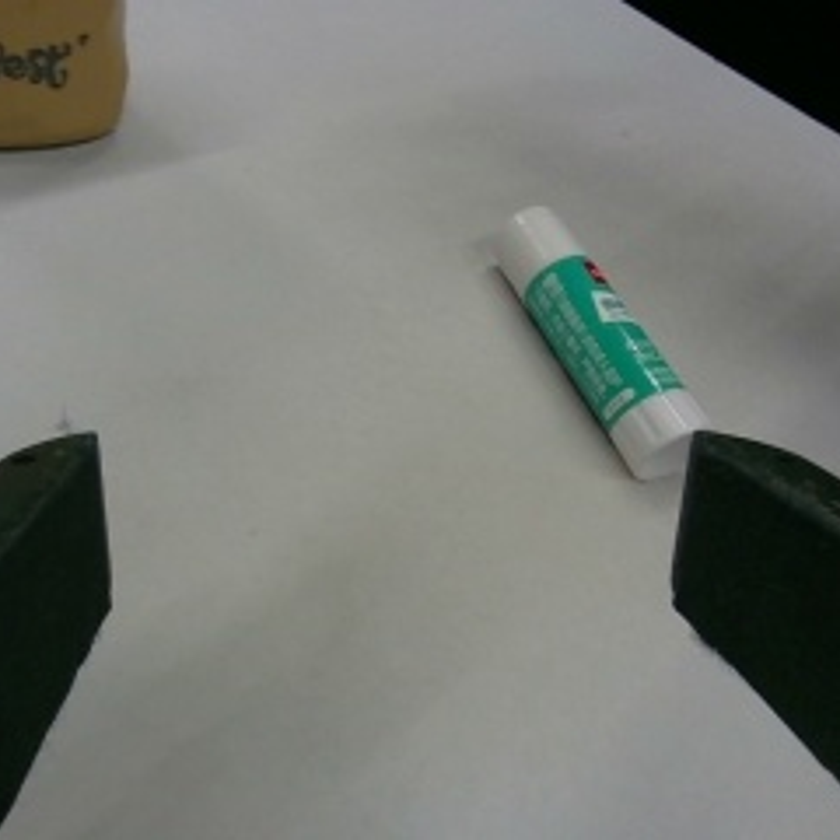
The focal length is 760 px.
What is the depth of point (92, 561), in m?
0.093
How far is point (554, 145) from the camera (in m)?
0.344
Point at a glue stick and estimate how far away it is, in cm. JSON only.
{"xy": [603, 341], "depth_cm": 22.5}
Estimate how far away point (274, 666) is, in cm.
16.2
